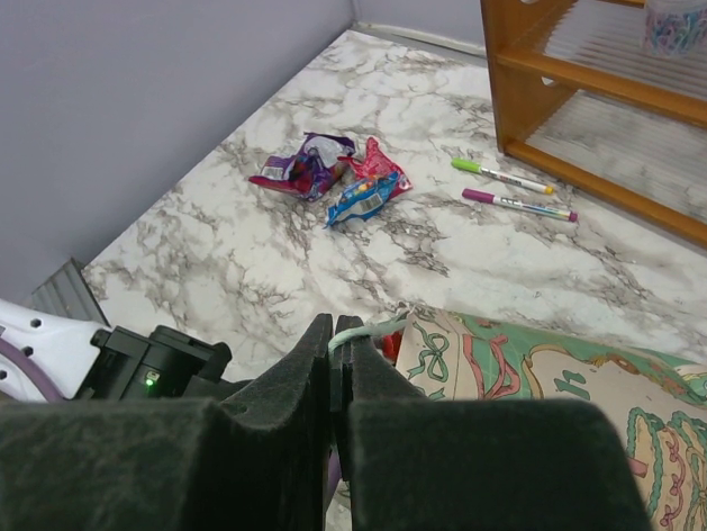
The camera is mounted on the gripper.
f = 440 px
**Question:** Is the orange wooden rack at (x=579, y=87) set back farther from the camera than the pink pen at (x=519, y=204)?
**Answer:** no

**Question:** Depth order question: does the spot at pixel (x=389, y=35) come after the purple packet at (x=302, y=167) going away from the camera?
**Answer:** yes

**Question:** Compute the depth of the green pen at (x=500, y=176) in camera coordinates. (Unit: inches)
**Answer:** 22.6

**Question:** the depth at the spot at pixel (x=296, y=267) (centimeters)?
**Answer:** 62.3

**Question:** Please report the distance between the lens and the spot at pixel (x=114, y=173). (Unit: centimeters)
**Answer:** 78.9

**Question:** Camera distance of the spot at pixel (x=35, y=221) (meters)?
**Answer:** 0.747

